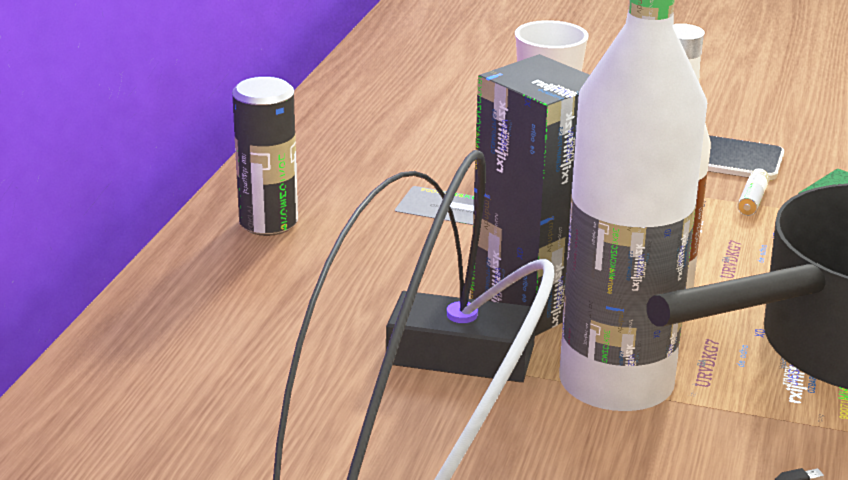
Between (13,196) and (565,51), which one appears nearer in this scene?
(13,196)

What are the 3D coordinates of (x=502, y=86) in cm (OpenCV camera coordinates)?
(5.9, -11.5, 112.1)

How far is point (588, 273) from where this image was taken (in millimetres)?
1061

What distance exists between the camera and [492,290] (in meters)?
1.091

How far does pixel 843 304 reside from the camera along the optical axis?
3.610 ft

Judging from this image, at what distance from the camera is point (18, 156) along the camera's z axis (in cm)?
118.4

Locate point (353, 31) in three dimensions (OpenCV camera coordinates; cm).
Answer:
(-8.4, -24.7, 176.8)

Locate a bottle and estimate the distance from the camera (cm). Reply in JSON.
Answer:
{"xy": [631, 213], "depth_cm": 102.3}

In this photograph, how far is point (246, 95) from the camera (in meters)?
1.267

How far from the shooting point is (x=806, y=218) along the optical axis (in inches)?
48.07

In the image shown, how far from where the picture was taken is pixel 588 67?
168.1 cm

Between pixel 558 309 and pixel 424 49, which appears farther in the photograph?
pixel 424 49

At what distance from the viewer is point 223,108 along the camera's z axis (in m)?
1.571

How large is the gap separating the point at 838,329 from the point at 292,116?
49.0 centimetres

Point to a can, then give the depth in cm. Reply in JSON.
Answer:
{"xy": [265, 155], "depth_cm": 128.6}

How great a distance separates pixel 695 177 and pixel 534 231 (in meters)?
0.157

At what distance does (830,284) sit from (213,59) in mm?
703

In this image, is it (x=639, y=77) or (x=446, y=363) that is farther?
(x=446, y=363)

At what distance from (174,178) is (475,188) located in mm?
413
